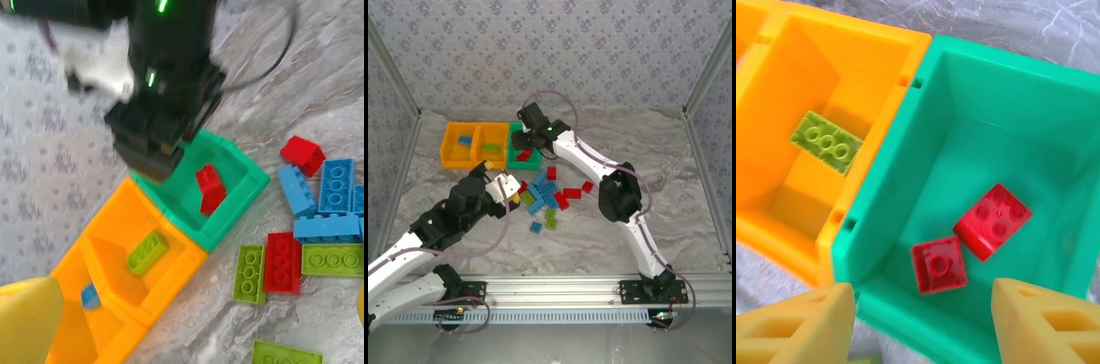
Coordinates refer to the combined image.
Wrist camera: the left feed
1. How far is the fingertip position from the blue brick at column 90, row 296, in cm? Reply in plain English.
Measured from the fingertips, the blue brick at column 90, row 296 is 44.0 cm away.
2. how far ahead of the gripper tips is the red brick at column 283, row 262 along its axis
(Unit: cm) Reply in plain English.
Ignoring sideways offset, the red brick at column 283, row 262 is ahead of the fingertips along the approach axis by 18.7 cm.
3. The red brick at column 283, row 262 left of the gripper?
No.
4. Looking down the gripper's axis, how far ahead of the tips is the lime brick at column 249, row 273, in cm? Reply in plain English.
The along-axis distance from the fingertips to the lime brick at column 249, row 273 works out to 19.3 cm.
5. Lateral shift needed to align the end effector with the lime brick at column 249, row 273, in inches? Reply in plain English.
Measured sideways from the fingers, the position of the lime brick at column 249, row 273 is 1.9 in to the right.
